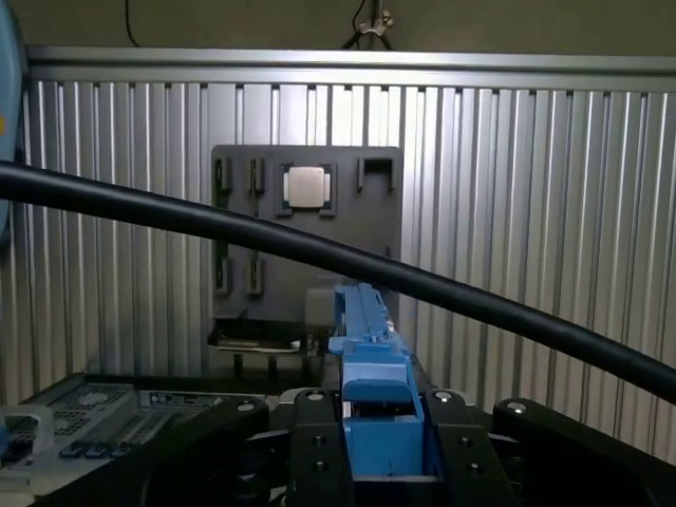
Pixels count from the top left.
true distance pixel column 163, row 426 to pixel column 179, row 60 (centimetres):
39.1
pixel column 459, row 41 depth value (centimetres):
128.8
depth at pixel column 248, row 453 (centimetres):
9.9
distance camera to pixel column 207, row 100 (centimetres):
45.6
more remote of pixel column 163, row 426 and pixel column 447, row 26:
pixel column 447, row 26
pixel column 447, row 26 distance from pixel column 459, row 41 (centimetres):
6.1
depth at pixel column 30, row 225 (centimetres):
46.9
